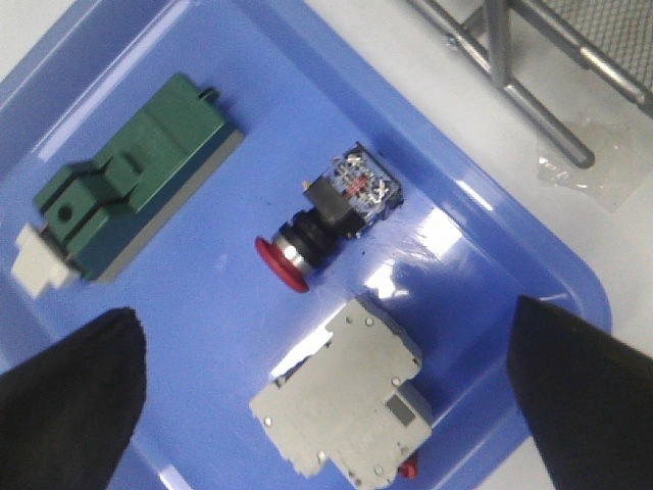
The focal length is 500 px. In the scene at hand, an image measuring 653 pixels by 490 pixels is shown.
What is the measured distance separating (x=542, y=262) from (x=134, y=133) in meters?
0.220

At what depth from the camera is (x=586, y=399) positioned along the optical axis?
0.076 metres

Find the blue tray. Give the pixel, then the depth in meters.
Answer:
(481, 255), 0.261 meters

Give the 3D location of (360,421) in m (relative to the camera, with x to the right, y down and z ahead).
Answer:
(0.015, 0.092, 0.232)

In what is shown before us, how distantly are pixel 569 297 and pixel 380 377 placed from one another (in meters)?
0.093

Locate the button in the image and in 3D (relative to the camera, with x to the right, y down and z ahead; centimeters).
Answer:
(327,219), at (0.0, -0.1, 25.2)

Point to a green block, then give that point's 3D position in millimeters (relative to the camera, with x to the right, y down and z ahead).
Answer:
[132,188], at (-106, -19, 273)

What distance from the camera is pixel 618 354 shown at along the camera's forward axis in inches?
2.83

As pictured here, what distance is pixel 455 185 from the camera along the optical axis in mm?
242

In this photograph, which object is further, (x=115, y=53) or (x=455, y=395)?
(x=115, y=53)

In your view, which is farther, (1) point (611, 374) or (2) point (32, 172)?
(2) point (32, 172)

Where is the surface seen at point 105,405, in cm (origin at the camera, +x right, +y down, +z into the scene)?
(-3.5, 2.9, 8.0)

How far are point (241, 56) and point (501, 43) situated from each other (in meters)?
0.153

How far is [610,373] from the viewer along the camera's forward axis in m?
0.070

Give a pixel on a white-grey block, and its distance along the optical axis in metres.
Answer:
(343, 403), 0.234 metres

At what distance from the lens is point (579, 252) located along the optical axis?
0.832 ft

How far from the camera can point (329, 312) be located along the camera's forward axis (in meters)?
0.276

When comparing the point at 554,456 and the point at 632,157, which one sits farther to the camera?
the point at 632,157

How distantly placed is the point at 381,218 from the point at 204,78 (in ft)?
0.455

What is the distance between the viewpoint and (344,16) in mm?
294

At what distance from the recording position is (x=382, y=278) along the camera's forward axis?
271 mm
